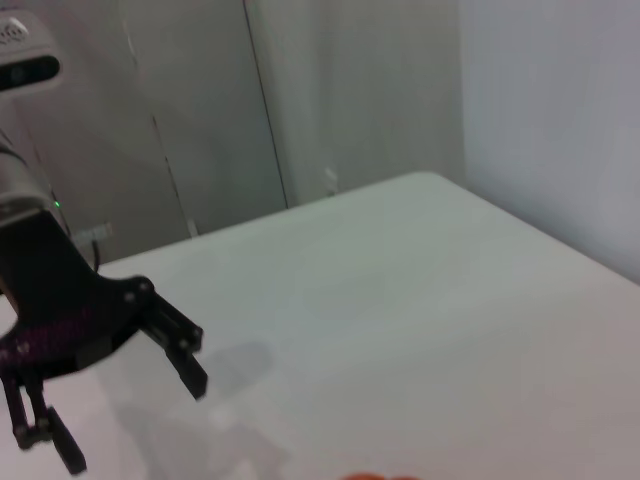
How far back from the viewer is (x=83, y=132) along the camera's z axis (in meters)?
1.397

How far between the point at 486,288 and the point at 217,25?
1072mm

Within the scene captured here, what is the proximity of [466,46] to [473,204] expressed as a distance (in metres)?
0.195

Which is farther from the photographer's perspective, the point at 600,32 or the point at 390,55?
the point at 390,55

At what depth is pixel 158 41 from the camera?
1375 mm

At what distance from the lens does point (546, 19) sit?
60.4 centimetres

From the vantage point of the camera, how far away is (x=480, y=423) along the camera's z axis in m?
0.430

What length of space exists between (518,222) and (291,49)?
834mm

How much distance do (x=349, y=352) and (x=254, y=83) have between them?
45.49 inches

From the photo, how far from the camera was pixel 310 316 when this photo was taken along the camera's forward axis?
22.37 inches

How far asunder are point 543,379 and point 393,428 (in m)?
0.122

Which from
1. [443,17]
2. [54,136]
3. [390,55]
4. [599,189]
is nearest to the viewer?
[599,189]

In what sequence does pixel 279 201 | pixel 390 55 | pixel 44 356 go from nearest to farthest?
pixel 44 356 < pixel 390 55 < pixel 279 201

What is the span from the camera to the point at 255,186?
1.621m

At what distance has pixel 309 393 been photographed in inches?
18.81

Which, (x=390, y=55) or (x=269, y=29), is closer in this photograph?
(x=390, y=55)

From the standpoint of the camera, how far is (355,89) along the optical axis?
109.2 cm

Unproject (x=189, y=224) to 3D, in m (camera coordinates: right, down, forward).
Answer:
(-0.360, -0.045, 1.587)

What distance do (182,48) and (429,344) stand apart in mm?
1118

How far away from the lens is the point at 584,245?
0.645 meters

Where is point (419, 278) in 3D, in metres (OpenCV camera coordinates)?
(0.092, 0.037, 0.602)

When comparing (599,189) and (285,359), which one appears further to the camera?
(599,189)

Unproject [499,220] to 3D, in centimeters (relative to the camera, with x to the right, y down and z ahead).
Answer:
(19.6, -2.4, 68.9)
